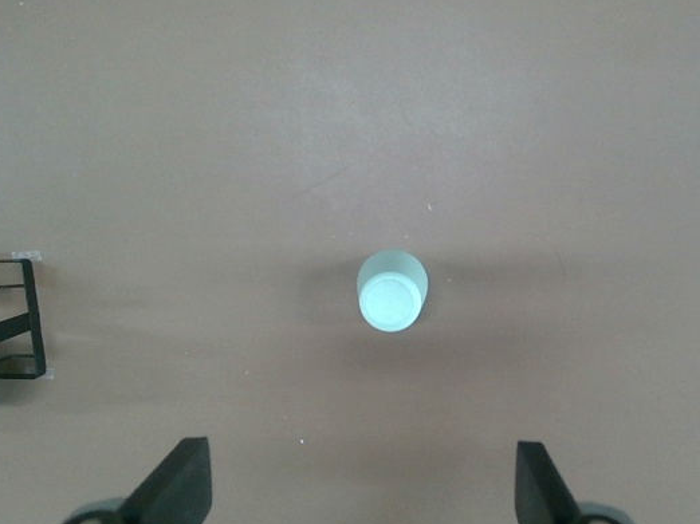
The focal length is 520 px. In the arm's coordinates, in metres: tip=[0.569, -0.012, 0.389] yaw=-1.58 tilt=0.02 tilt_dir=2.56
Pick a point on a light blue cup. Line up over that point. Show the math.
Light blue cup: pixel (392, 276)
Where the gripper would land: (391, 285)
Gap right in the picture: about 0.001 m
Gap up in the picture: about 0.008 m
Picture right, in the arm's axes = (cos(yaw), sin(yaw)) = (cos(-1.58), sin(-1.58)) = (-0.009, -1.000)
Picture up, in the arm's axes = (-sin(yaw), cos(yaw)) = (1.000, -0.009)
Move = gap right * picture right + gap up * picture up = 0.001 * (-0.009, -1.000) + 0.008 * (1.000, -0.009) = (0.008, -0.001) m
New position = tip + move = (0.569, -0.012) + (0.008, -0.001) = (0.577, -0.013) m
Length of the move = sqrt(0.008^2 + (-0.001)^2) = 0.008 m
Lined up before the move (within 0.02 m)? 0.008 < 0.02, so yes
